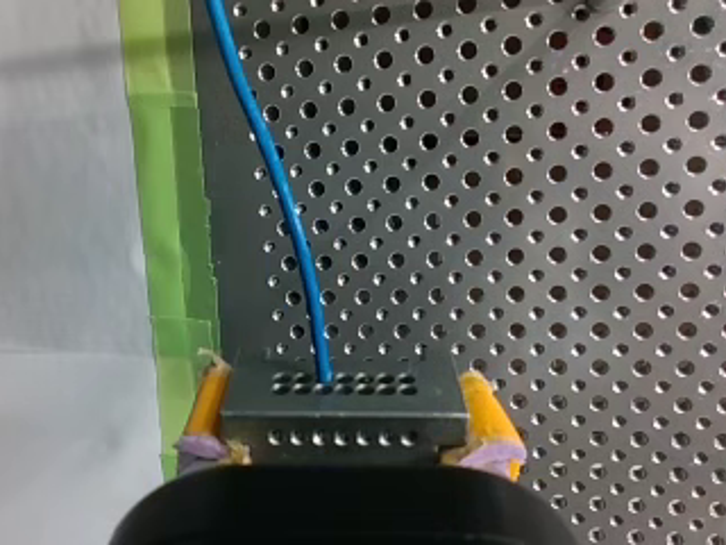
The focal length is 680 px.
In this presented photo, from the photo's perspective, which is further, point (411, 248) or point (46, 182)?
point (46, 182)

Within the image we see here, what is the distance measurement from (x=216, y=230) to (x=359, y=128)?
3.88 inches

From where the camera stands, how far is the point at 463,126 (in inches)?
13.25

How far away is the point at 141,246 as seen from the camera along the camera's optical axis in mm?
391

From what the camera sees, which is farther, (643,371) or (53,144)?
(53,144)

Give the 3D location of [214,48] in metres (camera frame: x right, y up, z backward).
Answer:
(-0.076, 0.114, -0.350)

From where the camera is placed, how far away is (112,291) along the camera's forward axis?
406 mm

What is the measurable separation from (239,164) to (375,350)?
126 millimetres

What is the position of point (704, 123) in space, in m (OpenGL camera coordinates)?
(0.154, 0.067, -0.319)

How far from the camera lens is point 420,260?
359mm

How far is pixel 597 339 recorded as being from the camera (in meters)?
0.352

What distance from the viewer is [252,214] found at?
0.371 m

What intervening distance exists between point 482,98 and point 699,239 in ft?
0.400

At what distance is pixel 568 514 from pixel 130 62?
0.341 meters

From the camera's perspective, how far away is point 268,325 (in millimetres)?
387

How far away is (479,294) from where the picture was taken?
361 mm

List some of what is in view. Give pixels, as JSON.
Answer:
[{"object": "blue cable", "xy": [291, 205]}, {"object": "grey connector block", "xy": [341, 400]}]

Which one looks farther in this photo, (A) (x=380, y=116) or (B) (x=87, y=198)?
(B) (x=87, y=198)
